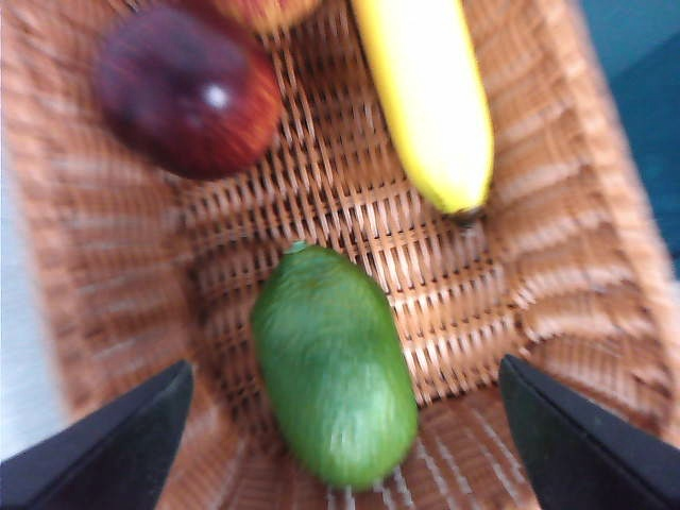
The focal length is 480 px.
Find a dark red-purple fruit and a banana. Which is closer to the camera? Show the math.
Dark red-purple fruit: pixel (188, 89), depth: about 16.0 cm
Banana: pixel (427, 96), depth: about 18.4 cm
Comparison: 16.0 < 18.4
Answer: dark red-purple fruit
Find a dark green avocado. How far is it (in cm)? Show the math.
Pixel: (335, 367)
Edge pixels: (297, 243), (369, 487)
Span in pixels = sqrt((369 - 297)^2 + (487 - 243)^2) = 254 px
Actual span: about 8.9 cm
Distance from the camera = focal length * actual span / span in pixels = 480 * 8.9 / 254 = 16.8 cm
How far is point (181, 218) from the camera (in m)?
0.210
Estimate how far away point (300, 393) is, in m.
0.159
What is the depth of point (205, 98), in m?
0.162
